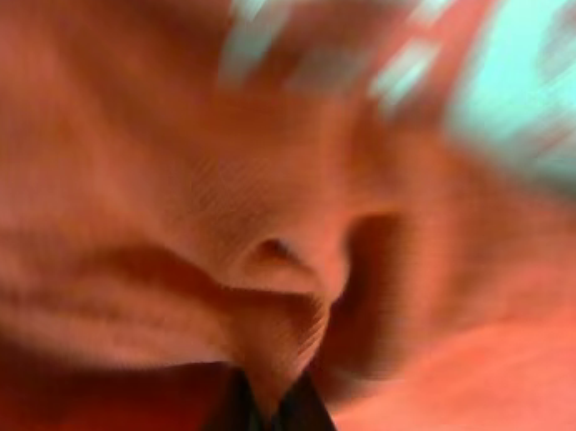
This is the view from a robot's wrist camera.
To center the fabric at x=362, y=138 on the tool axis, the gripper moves 1.9 cm right and 3.3 cm up.
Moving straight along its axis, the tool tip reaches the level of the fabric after 3.3 cm.
